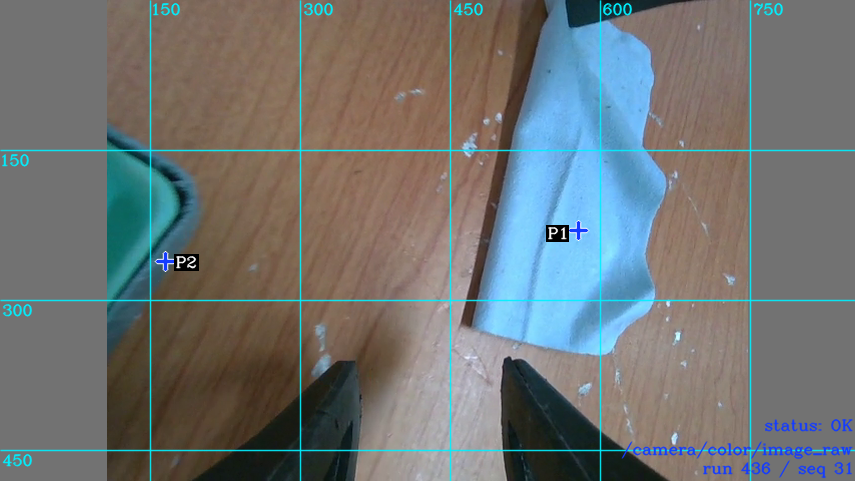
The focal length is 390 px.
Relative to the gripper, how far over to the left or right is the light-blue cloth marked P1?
5.4 cm to the right.
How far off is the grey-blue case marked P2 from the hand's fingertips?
6.5 cm.
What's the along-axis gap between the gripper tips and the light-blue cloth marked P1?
6.0 cm.
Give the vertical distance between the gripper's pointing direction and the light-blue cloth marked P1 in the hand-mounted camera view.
1.5 cm up.
